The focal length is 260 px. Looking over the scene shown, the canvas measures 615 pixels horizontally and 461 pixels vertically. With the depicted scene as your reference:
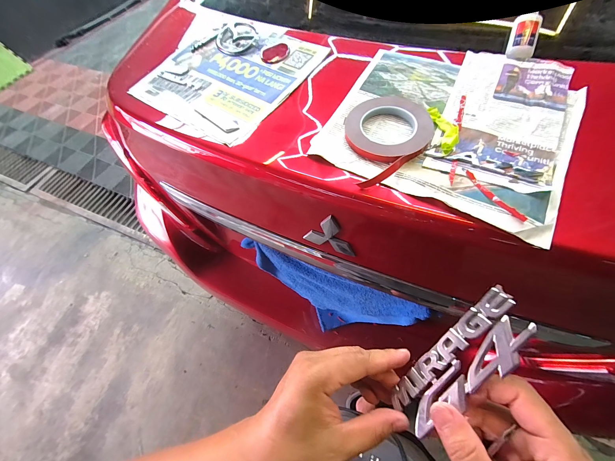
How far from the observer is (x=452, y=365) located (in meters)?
0.206

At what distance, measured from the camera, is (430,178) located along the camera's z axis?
340 mm

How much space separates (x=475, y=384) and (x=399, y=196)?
0.701ft

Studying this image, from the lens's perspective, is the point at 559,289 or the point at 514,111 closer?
the point at 514,111

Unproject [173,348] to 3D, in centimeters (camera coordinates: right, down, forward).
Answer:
(-69.8, 61.6, 135.2)

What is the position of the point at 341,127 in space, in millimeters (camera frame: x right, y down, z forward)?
(53, -162, 406)

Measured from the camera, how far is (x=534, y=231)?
29.6 cm

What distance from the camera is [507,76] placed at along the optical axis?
41.1 centimetres

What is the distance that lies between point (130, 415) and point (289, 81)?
5.255 ft

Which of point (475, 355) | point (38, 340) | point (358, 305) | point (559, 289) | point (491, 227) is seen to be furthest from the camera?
point (38, 340)

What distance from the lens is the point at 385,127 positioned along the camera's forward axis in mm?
398

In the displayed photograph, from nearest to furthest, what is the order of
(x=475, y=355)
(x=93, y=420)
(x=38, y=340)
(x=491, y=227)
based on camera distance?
(x=475, y=355), (x=491, y=227), (x=93, y=420), (x=38, y=340)

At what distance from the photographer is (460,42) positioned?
47.1 cm

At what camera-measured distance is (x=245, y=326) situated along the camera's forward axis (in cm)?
137.0

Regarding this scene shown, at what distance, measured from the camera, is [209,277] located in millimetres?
839

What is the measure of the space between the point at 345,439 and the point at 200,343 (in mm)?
1355

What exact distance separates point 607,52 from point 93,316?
2179 mm

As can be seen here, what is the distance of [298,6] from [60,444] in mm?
1981

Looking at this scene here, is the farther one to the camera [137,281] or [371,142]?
[137,281]

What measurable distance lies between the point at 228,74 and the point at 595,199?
1.773m

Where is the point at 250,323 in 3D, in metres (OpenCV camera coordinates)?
(-0.301, 0.496, 1.379)

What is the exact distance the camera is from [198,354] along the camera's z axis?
1.322m

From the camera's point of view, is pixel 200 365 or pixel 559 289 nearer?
pixel 559 289
